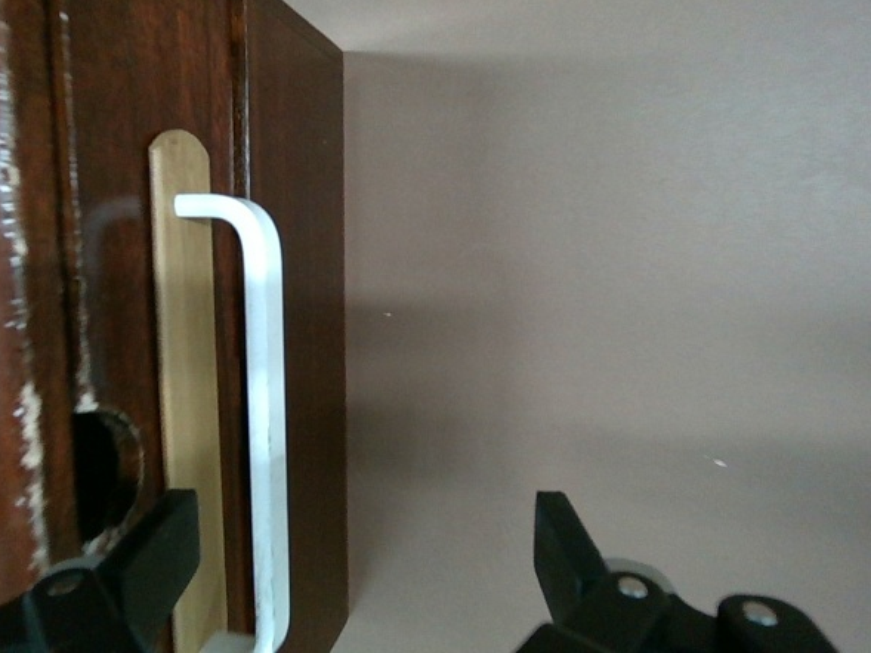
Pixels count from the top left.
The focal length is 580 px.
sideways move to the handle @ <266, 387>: Left by 3.3cm
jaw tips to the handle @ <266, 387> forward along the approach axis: 2.2cm
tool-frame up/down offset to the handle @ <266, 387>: Up by 3.4cm
